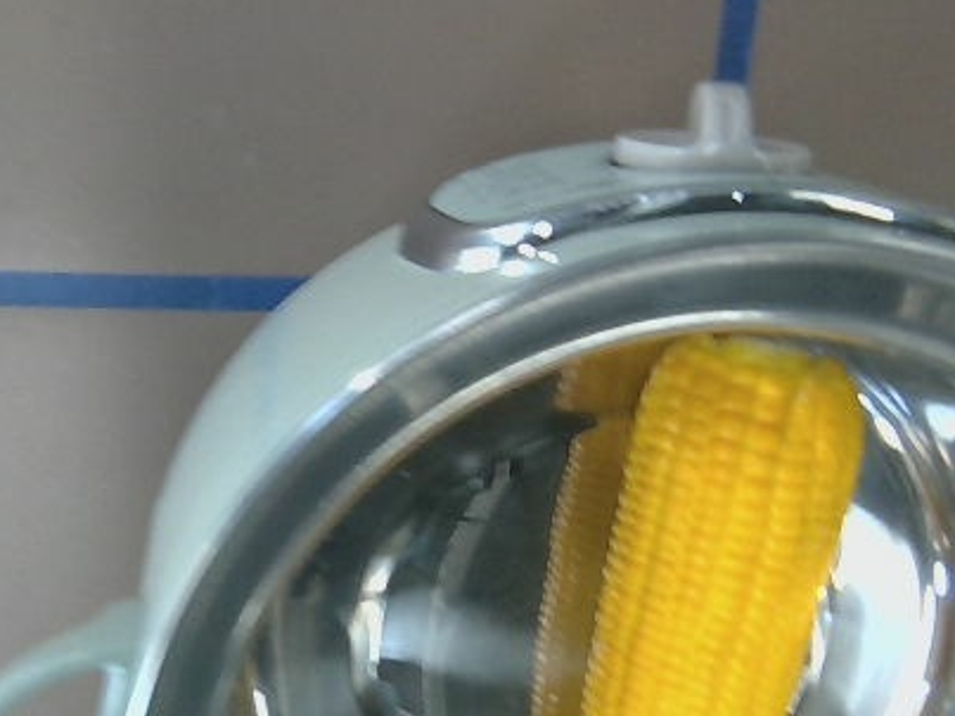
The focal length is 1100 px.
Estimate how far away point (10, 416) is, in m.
0.324
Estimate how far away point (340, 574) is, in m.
0.296
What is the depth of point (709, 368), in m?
0.243
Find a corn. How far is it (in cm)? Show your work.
Pixel: (745, 454)
Opposite edges: (592, 645), (792, 695)
Size in the image = √((792 − 592)² + (695 − 645)²) = 206 px
Actual size ≈ 4.7 cm
Distance from the camera = focal length × actual size ÷ size in the image = 1100 × 4.7 ÷ 206 = 25.1 cm
